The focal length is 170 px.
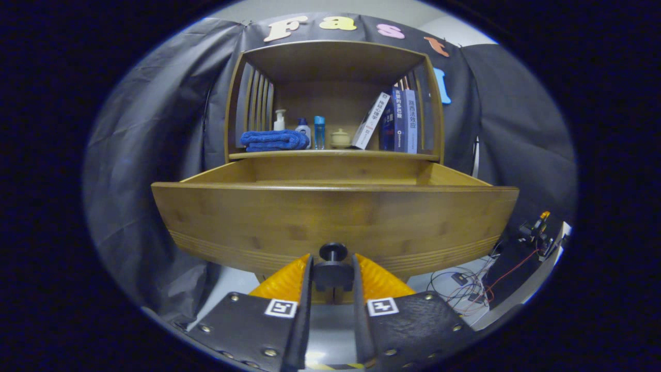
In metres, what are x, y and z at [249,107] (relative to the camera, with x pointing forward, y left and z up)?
(0.415, 0.260, 0.303)

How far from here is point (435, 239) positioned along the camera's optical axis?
0.512 ft

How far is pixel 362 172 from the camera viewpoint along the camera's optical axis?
0.45 meters

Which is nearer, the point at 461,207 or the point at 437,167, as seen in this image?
the point at 461,207

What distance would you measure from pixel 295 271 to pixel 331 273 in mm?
29

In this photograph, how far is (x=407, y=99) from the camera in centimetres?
43.1

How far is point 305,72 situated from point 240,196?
0.64 meters

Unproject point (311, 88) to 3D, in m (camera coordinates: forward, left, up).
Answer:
(0.606, 0.098, 0.530)

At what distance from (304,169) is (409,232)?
35.7cm

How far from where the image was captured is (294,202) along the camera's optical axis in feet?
0.47

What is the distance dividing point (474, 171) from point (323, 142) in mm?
1063

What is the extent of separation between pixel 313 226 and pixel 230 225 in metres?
0.09

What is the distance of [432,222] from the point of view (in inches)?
5.90

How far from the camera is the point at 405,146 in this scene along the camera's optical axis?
494 millimetres

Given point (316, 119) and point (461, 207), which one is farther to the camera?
point (316, 119)

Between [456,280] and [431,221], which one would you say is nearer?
[431,221]

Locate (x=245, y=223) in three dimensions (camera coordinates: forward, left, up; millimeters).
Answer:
(151, 88, -35)

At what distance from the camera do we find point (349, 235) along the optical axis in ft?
0.50

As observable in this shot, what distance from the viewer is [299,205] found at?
0.14m

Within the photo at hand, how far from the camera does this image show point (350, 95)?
2.049 feet

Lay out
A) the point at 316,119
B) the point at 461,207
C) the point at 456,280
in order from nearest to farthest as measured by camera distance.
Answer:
the point at 461,207 → the point at 456,280 → the point at 316,119

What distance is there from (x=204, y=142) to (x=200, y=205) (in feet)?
2.39

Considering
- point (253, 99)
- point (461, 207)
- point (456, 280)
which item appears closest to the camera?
point (461, 207)
